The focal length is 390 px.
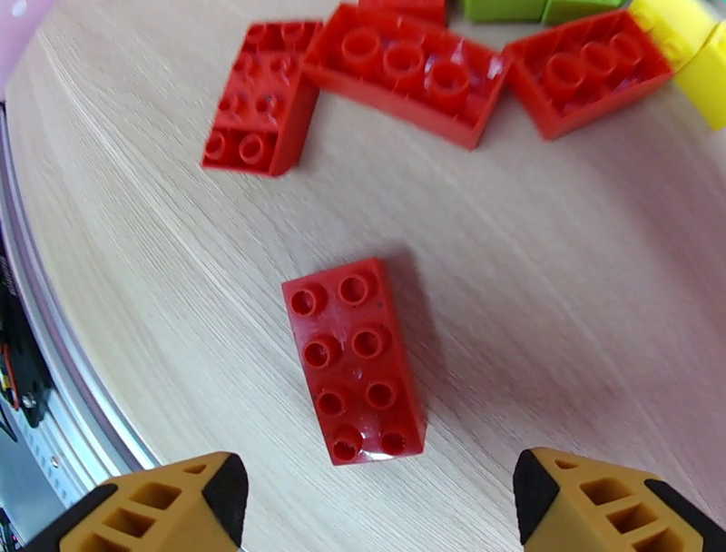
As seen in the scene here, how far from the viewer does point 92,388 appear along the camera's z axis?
0.541ft

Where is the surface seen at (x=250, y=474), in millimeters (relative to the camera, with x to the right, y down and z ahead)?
(-54, 83, 146)

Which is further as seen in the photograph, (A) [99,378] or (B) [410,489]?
(A) [99,378]

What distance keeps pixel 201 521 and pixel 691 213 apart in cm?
18.8

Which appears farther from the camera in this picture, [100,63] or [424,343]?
[100,63]

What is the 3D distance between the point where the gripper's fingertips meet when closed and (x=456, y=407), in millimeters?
48

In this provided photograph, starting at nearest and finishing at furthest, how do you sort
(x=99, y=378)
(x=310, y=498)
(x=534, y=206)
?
(x=534, y=206), (x=310, y=498), (x=99, y=378)

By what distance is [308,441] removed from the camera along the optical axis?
0.460 ft

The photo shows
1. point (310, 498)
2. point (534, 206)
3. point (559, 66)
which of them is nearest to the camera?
point (559, 66)

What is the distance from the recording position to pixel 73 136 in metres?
0.163

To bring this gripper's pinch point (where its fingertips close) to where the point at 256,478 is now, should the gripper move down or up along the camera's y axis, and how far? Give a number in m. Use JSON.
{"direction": "down", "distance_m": 0.035}

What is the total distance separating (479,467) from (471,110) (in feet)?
0.410

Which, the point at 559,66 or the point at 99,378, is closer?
the point at 559,66

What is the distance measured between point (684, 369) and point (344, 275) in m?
0.141

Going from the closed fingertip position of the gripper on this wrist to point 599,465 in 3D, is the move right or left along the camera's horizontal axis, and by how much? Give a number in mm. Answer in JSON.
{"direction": "right", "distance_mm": 51}

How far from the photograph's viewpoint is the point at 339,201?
0.133 m

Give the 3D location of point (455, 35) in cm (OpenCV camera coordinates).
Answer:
(2.5, -7.9, 9.9)

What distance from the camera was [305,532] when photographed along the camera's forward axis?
143 mm

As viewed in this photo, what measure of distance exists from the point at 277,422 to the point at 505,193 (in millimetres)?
121

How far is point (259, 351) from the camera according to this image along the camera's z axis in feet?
0.465

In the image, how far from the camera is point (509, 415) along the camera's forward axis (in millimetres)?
126

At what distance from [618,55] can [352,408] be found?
5.98 inches

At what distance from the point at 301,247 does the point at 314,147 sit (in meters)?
0.038

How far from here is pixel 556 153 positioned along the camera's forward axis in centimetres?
11.9

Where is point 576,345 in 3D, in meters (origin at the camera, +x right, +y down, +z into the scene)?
(0.072, 0.021, 0.121)

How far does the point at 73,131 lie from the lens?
0.163 m

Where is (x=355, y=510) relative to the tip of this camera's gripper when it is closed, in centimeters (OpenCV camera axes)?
(-1.0, 4.4, 4.8)
